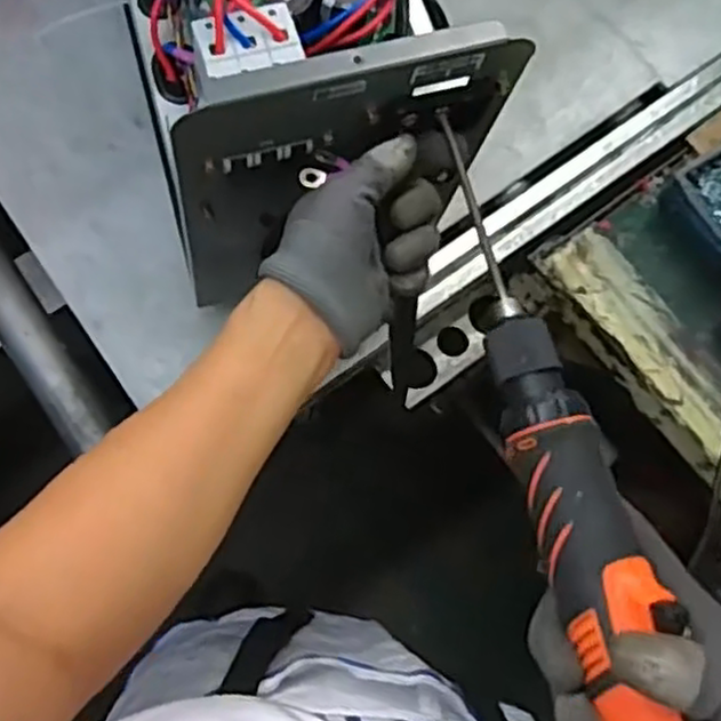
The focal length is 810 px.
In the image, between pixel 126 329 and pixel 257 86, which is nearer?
pixel 257 86

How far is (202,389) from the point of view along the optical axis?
15.49 inches

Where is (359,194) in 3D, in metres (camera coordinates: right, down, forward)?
(-0.003, -0.087, 0.416)

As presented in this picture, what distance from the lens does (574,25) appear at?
0.832m

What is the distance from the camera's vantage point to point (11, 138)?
0.721m

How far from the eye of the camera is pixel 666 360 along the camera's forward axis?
733 mm

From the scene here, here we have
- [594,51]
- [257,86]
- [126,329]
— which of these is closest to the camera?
[257,86]

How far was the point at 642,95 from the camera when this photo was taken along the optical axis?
81.9cm

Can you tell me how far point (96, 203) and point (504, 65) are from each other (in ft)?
1.396

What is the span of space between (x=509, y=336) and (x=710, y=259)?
1.348ft

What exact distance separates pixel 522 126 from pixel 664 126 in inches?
5.26

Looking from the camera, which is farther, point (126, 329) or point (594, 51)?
point (594, 51)

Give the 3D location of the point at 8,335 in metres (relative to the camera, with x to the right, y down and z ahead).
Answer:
(-0.316, -0.025, 0.689)

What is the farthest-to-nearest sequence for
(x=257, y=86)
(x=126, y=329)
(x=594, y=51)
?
(x=594, y=51), (x=126, y=329), (x=257, y=86)

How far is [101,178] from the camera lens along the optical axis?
0.730 m

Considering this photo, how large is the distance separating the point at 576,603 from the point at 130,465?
0.669 feet

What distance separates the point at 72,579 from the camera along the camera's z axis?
1.139 ft

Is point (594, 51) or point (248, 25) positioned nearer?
point (248, 25)

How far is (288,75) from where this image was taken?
0.402 metres

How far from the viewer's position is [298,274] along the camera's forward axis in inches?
16.18

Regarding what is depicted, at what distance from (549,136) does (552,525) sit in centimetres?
52.4

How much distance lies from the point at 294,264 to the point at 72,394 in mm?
350

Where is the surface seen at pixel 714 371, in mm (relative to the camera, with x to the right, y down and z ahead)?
(292, 5, 732)
